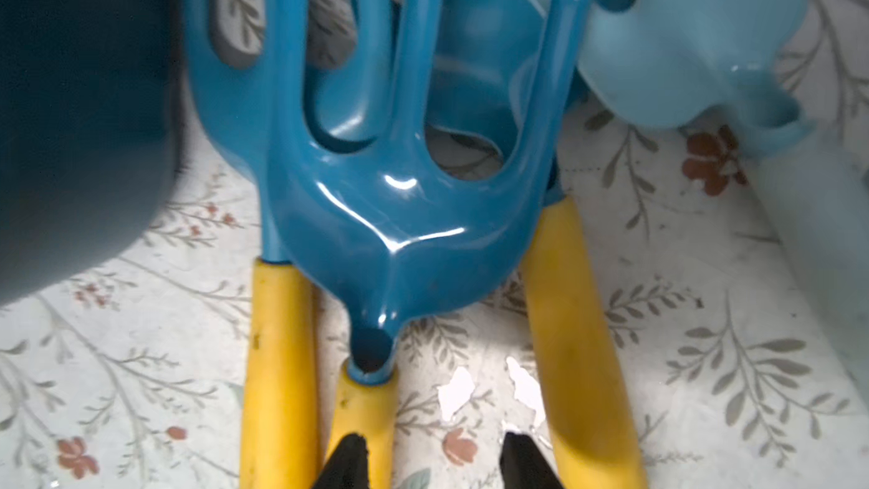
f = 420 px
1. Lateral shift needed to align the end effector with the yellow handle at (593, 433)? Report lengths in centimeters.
Right by 4.0 cm
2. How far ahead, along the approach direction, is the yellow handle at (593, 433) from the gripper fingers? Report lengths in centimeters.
1.4 cm
